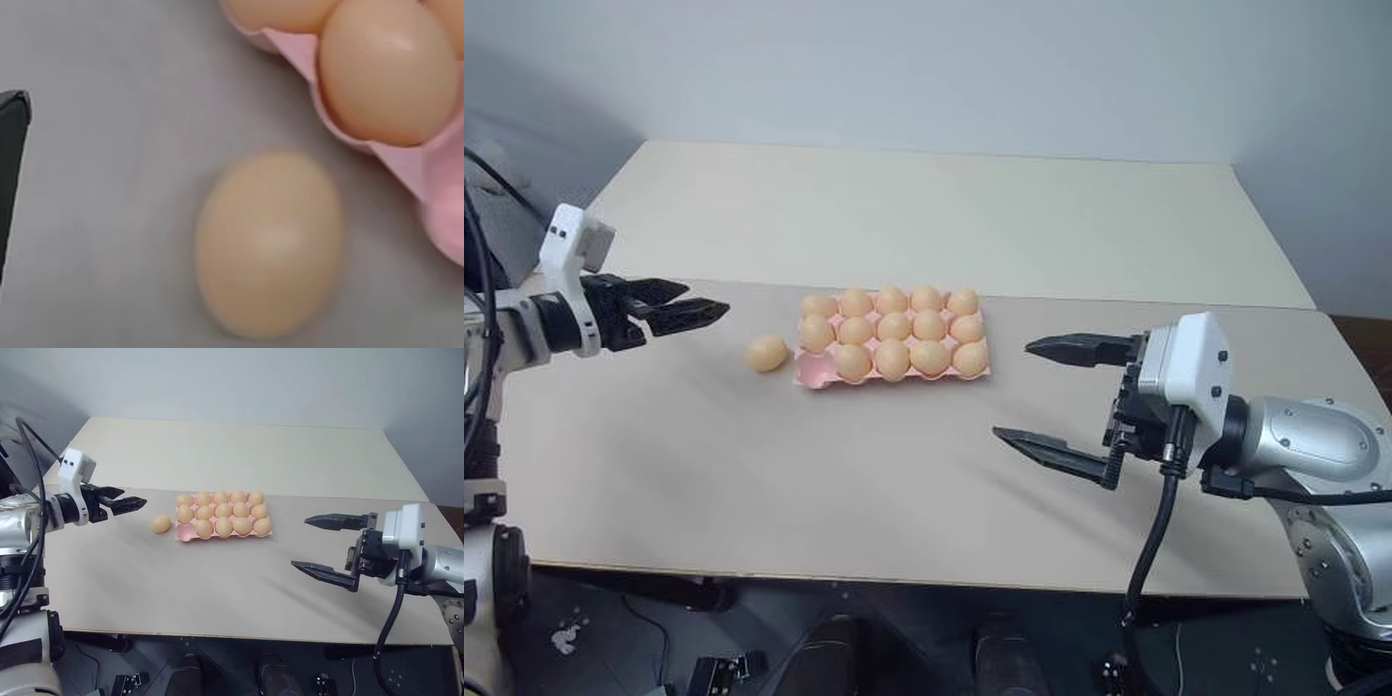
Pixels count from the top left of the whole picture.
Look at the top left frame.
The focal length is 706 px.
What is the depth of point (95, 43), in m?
0.22
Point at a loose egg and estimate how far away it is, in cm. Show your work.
Pixel: (268, 243)
Endpoints: (270, 152), (270, 338)
Apparent span = 338 - 152 = 186 px
Real span: about 4.6 cm
Distance = focal length * real span / apparent span = 706 * 4.6 / 186 = 17.5 cm
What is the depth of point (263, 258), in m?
0.16
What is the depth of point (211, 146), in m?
0.21
